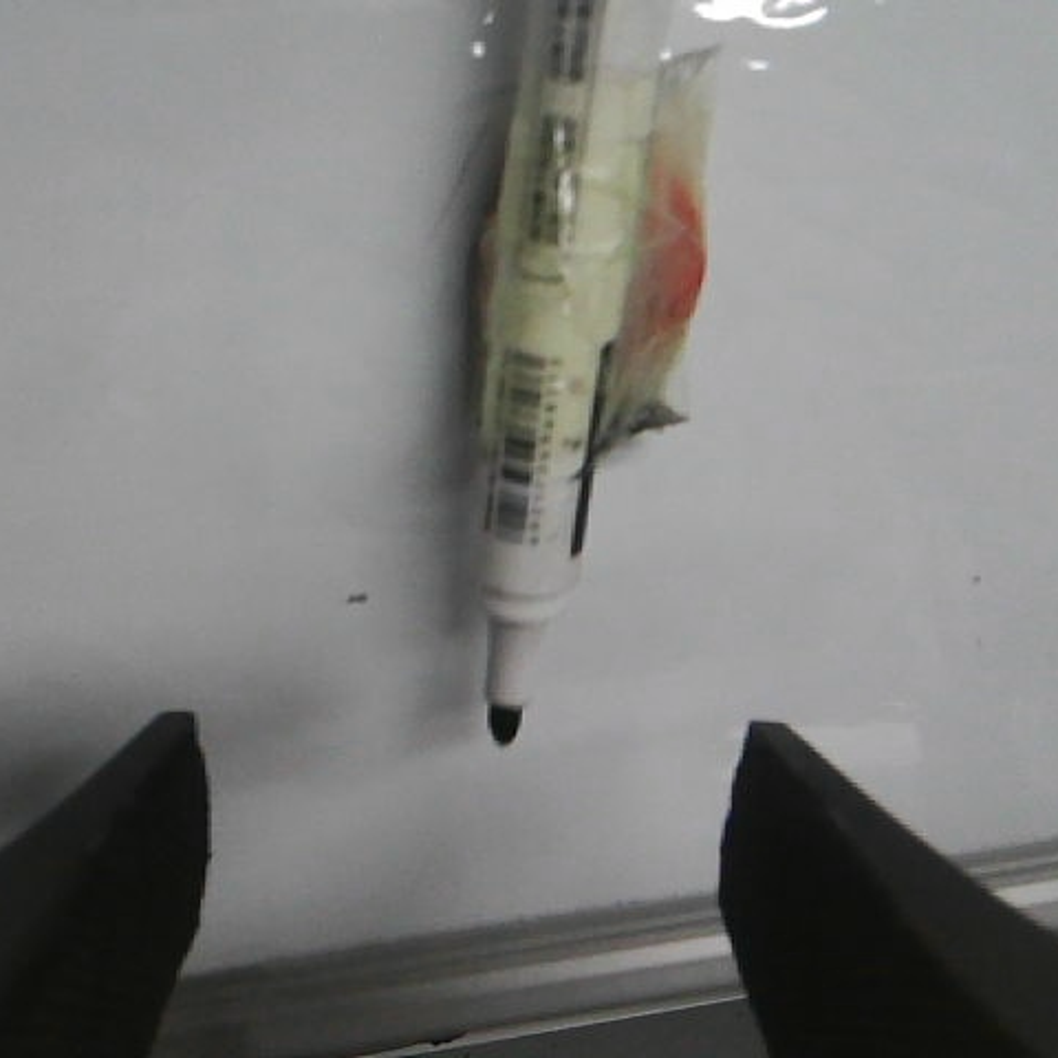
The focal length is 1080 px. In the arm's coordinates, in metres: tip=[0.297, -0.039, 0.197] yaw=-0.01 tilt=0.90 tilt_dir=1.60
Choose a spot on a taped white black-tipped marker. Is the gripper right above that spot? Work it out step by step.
Taped white black-tipped marker: pixel (536, 419)
Spot straight below the gripper: (473, 934)
Offset right in the picture ≈ 0.008 m
Offset up in the picture ≈ 0.041 m
Picture right, in the arm's axes = (cos(yaw), sin(yaw)) = (cos(-0.01), sin(-0.01)) = (1.000, -0.010)
Picture up, in the arm's axes = (-sin(yaw), cos(yaw)) = (0.010, 1.000)
Move = offset right × picture right + offset up × picture up = 0.008 × (1.000, -0.010) + 0.041 × (0.010, 1.000) = (0.008, 0.041) m
Target = tip + move = (0.297, -0.039) + (0.008, 0.041) = (0.305, 0.002) m
Length of the move = √(0.008² + 0.041²) = 0.042 m
Lined up (within 0.02 m)? 0.042 ≥ 0.02, so no
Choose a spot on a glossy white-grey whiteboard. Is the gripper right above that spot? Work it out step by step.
Glossy white-grey whiteboard: pixel (95, 397)
Spot straight below the gripper: (473, 934)
Offset right in the picture ≈ -0.052 m
Offset up in the picture ≈ 0.053 m
Picture right, in the arm's axes = (cos(yaw), sin(yaw)) = (cos(-0.01), sin(-0.01)) = (1.000, -0.010)
Picture up, in the arm's axes = (-sin(yaw), cos(yaw)) = (0.010, 1.000)
Move = offset right × picture right + offset up × picture up = -0.052 × (1.000, -0.010) + 0.053 × (0.010, 1.000) = (-0.051, 0.054) m
Target = tip + move = (0.297, -0.039) + (-0.051, 0.054) = (0.246, 0.015) m
Length of the move = √((-0.051)² + 0.054²) = 0.074 m
Lined up (within 0.02 m)? 0.074 ≥ 0.02, so no
